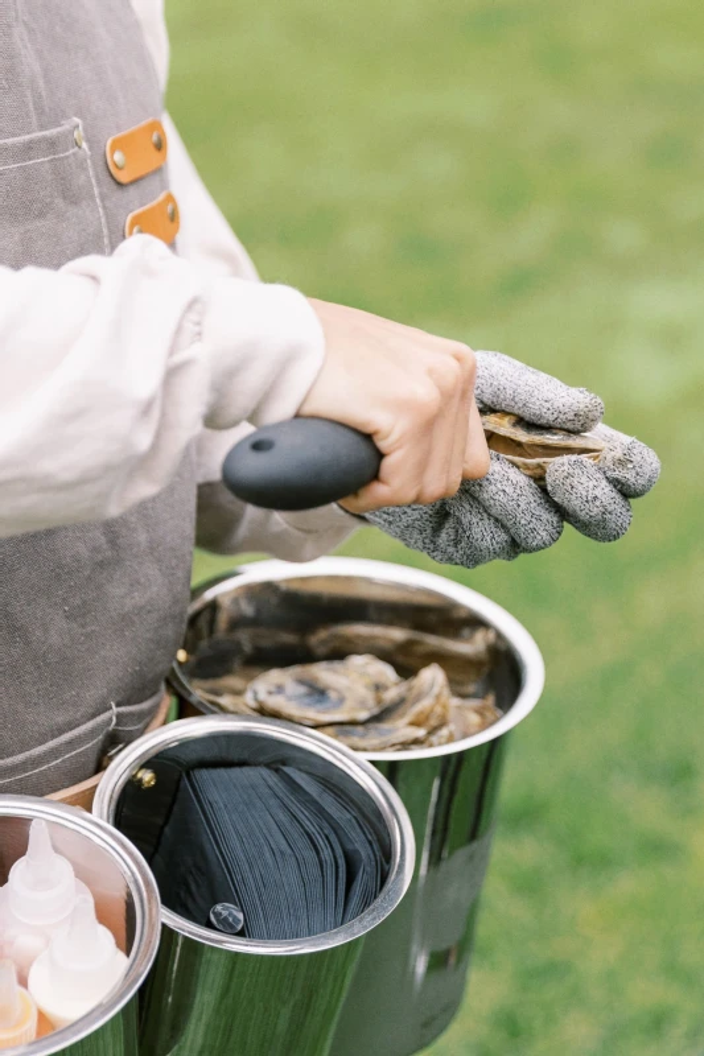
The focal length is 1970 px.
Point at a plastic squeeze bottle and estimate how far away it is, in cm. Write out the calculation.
Position in the image: (77, 968)
Opposite edges: (52, 1023), (93, 902)
Size in pixels = sqrt((93 - 52)^2 + (1023 - 902)^2) = 128 px
Physical size ≈ 6.6 cm
Distance from the camera = focal length * physical size / size in pixels = 1970 * 6.6 / 128 = 101.6 cm
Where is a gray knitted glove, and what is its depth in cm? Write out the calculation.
Position in the image: (514, 493)
Opposite edges: (408, 545), (622, 434)
Size in pixels = sqrt((622 - 408)^2 + (545 - 434)^2) = 241 px
Physical size ≈ 14.3 cm
Distance from the camera = focal length * physical size / size in pixels = 1970 * 14.3 / 241 = 116.9 cm
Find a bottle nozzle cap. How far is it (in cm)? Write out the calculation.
Position in the image: (41, 881)
Opposite edges: (38, 819), (41, 923)
Size in pixels = sqrt((41 - 38)^2 + (923 - 819)^2) = 104 px
Physical size ≈ 5.5 cm
Distance from the camera = focal length * physical size / size in pixels = 1970 * 5.5 / 104 = 104.2 cm
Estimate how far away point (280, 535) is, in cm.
141.1
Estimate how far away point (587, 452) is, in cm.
116.9
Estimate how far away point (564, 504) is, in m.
1.165
